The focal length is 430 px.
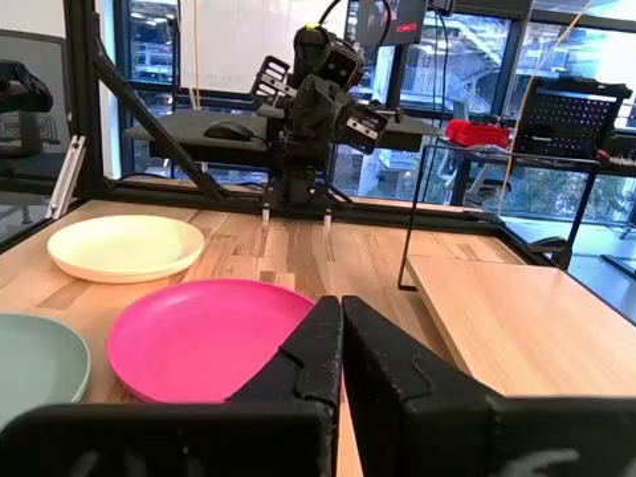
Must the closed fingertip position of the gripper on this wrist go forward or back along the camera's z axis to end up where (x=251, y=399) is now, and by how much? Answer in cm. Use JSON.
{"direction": "back", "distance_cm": 5.2}

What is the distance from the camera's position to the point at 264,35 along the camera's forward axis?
327.0 centimetres

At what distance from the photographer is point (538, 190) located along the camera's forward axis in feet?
10.800

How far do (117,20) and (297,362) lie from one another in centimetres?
403.8

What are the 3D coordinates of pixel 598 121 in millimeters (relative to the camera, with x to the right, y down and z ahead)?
(1462, -613, 2282)

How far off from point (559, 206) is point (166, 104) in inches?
126.67

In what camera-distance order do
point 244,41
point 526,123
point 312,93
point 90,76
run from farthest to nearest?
point 244,41 → point 526,123 → point 90,76 → point 312,93

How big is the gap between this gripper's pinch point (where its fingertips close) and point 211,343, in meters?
0.312

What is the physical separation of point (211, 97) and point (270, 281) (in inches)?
128.80

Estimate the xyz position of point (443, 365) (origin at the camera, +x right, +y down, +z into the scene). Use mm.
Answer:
(20, 20, 69)

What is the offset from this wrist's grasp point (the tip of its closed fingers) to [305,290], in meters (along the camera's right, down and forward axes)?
(-0.023, 0.045, 0.415)

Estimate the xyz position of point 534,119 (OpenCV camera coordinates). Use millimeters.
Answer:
(1118, -613, 2254)

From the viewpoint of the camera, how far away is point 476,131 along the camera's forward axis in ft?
8.820

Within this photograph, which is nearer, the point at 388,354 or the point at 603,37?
the point at 388,354

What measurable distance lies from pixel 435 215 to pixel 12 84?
83.8 centimetres

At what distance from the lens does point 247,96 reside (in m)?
3.445

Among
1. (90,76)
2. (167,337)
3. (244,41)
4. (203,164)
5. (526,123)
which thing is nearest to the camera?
(167,337)

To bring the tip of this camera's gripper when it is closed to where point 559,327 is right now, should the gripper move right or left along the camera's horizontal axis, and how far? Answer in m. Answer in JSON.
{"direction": "right", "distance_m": 0.231}

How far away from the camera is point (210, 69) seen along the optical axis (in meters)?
3.395

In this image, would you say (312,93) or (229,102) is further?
(229,102)

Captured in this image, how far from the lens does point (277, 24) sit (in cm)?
323.4

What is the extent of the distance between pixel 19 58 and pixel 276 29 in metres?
1.767

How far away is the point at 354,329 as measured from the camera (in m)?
0.085

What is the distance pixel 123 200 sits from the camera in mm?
758

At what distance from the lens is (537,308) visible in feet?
1.520

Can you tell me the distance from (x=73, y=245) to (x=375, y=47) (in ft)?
3.390

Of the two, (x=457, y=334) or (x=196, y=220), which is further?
(x=196, y=220)
